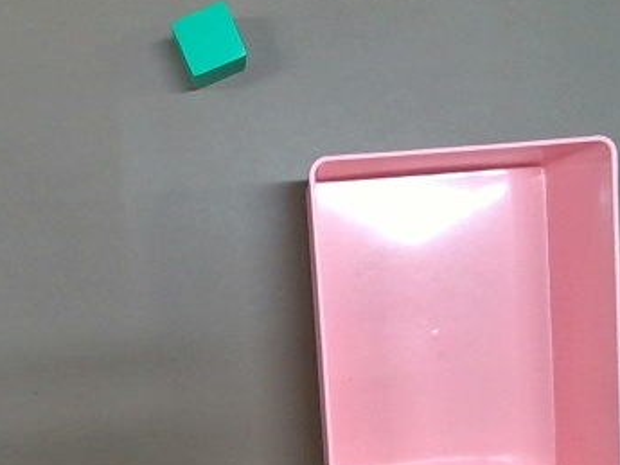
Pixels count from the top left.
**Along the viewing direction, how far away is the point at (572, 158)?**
Along the camera's viewing axis, the point at (572, 158) is 24.8 in out.

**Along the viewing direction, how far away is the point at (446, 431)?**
Along the camera's viewing axis, the point at (446, 431) is 26.0 in out.

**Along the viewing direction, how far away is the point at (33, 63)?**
Along the camera's viewing axis, the point at (33, 63) is 24.2 in out.

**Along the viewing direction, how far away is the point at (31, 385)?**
Along the camera's viewing axis, the point at (31, 385) is 24.1 in out.

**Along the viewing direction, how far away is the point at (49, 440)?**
Along the camera's viewing axis, the point at (49, 440) is 24.1 in out.

